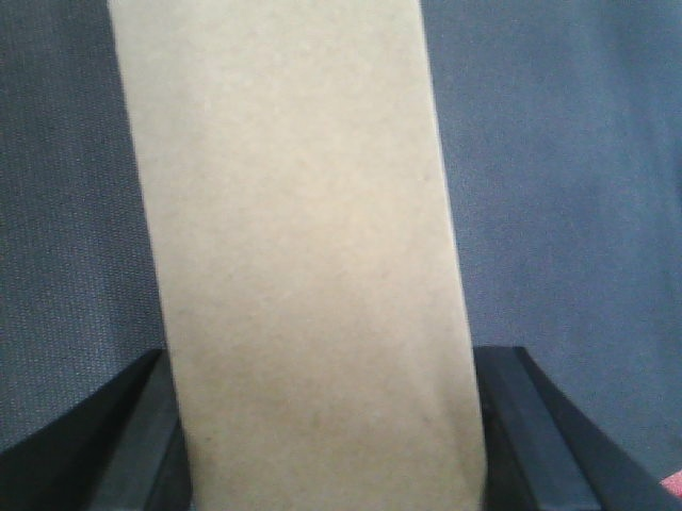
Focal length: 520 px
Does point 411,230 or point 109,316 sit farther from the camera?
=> point 109,316
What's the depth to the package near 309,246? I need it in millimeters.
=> 81
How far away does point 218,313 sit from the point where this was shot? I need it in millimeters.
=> 81
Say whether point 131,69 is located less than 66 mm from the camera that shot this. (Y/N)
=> N.
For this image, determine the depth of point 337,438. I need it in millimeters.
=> 79
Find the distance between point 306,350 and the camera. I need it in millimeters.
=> 79
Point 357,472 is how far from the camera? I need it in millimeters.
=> 79
